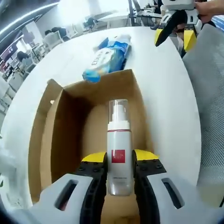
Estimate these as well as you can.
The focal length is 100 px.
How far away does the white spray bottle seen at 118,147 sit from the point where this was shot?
about 10.4 centimetres
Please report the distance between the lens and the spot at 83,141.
about 22.0 centimetres
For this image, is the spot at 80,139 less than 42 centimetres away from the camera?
yes
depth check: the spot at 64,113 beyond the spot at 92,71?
no
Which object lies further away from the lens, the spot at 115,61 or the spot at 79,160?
the spot at 115,61
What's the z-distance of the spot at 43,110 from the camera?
about 25.4 centimetres
